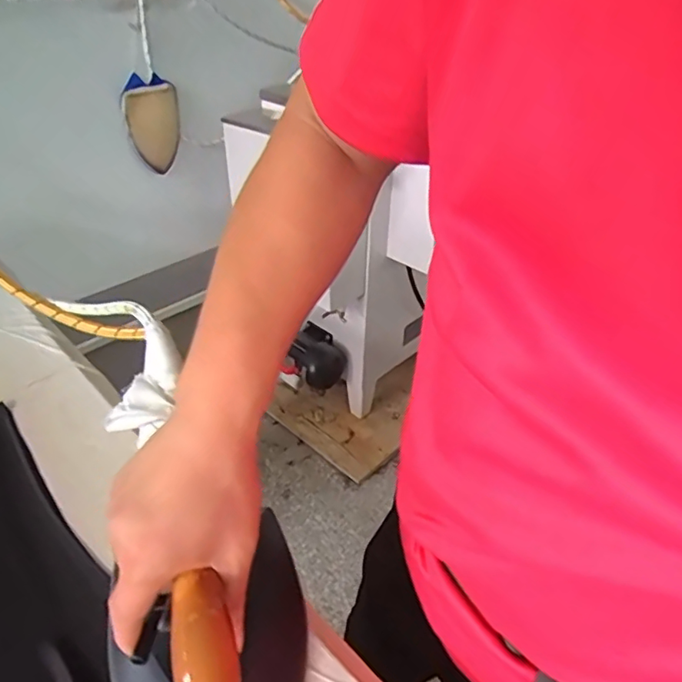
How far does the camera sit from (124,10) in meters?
1.167

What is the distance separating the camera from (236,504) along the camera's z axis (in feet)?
1.020

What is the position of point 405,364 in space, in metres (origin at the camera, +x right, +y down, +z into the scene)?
(0.223, 0.083, 1.910)

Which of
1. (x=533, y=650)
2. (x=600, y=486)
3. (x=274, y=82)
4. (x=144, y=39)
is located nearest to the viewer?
(x=600, y=486)

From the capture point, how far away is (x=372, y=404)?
1.818m

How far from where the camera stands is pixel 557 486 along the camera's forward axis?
240 millimetres

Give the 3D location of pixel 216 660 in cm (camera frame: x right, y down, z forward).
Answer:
(-6.1, 15.7, 27.0)

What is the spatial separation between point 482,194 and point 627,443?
122 mm

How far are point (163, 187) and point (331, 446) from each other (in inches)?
34.72

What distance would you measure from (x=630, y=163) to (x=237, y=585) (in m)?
0.290

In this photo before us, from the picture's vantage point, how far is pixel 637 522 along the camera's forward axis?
21.8 centimetres

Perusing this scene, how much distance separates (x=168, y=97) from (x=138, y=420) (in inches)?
45.00

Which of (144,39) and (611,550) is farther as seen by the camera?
(144,39)

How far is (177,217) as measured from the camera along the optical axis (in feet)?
4.926

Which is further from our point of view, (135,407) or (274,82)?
(274,82)

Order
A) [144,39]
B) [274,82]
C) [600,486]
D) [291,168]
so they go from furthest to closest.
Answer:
[274,82] > [144,39] > [291,168] > [600,486]

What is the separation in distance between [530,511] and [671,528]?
0.192 feet

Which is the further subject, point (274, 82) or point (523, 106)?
point (274, 82)

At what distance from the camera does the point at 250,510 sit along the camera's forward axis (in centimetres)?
31.8

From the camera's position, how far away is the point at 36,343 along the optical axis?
66.8 centimetres

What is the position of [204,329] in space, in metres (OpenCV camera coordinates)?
(-0.087, -0.007, 0.351)

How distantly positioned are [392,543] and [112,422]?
0.427 metres

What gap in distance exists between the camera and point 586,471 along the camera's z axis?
22.8 centimetres
